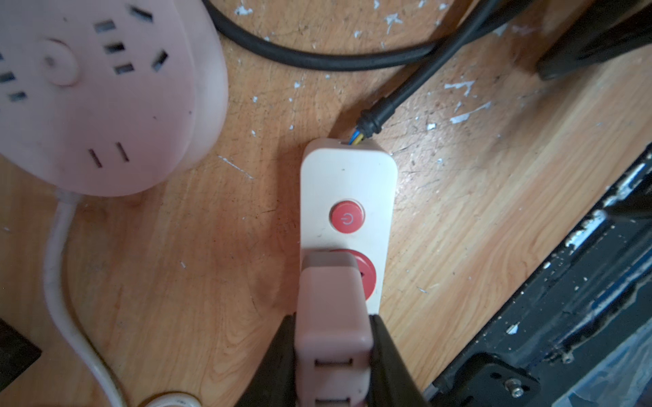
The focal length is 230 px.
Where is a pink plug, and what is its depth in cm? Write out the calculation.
Pixel: (333, 306)
Opposite edges: (294, 328), (370, 328)
Apparent span = 370 - 294 = 76 px
True span ≈ 2.5 cm
Distance = focal length · true span / apparent span = 230 · 2.5 / 76 = 7.6 cm
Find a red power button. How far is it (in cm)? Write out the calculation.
Pixel: (347, 217)
Opposite edges: (333, 226), (361, 206)
Apparent span = √((361 - 333)² + (226 - 206)²) = 34 px
True span ≈ 1.5 cm
Distance = focal length · true span / apparent span = 230 · 1.5 / 34 = 10.1 cm
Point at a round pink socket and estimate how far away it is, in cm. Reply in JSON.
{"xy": [98, 92], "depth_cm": 8.8}
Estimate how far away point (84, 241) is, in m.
0.138
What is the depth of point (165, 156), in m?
0.097
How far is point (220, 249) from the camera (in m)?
0.145
